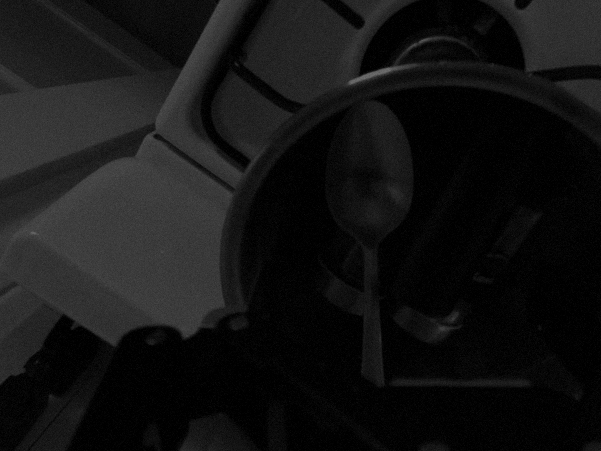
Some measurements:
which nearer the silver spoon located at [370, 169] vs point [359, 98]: point [359, 98]
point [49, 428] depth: 25.0 centimeters
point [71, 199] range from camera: 25.8 centimeters
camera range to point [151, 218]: 27.4 centimeters
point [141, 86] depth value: 65.4 centimeters
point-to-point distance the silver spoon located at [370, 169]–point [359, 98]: 4.6 centimeters
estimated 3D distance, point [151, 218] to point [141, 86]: 44.5 centimeters
